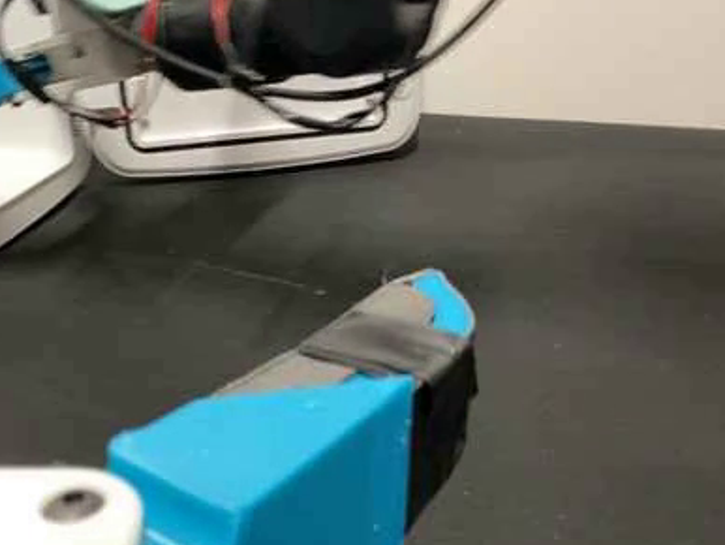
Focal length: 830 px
depth reading for the spot at pixel (x=718, y=108) ... 29.4 inches.
the spot at pixel (x=464, y=155) distance from viewpoint ... 27.7 inches.
camera-to-spot at pixel (x=630, y=162) distance ... 26.6 inches.
closest to lens, the spot at pixel (x=378, y=258) or the spot at pixel (x=181, y=181) ... The spot at pixel (x=378, y=258).
